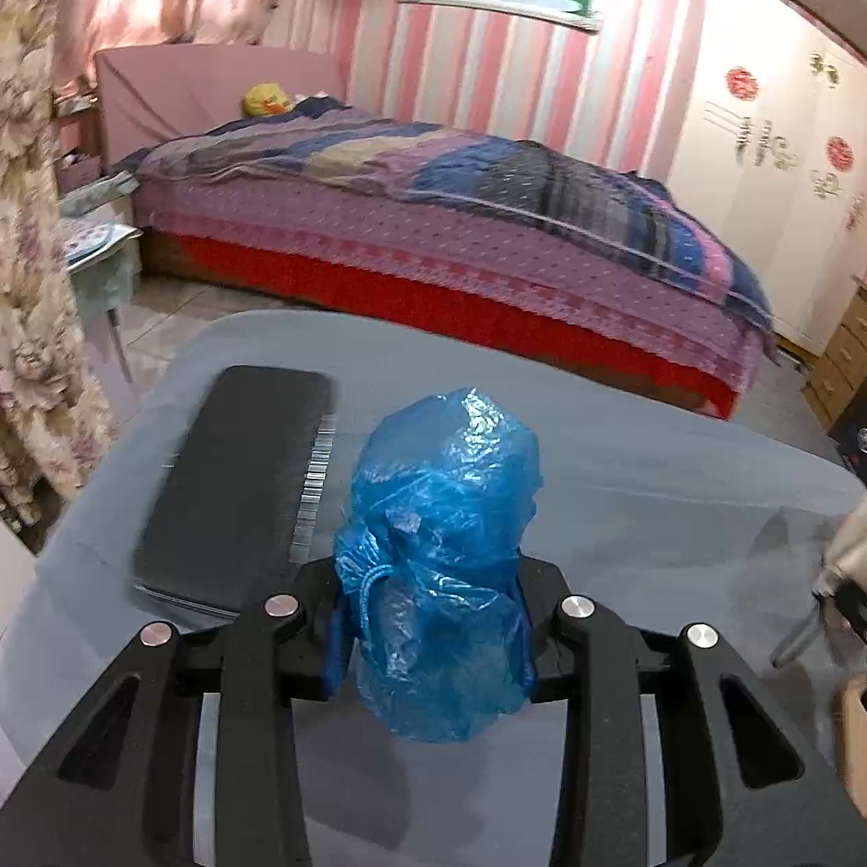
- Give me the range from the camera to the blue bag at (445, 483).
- 87 millimeters
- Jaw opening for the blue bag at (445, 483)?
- 40 millimeters
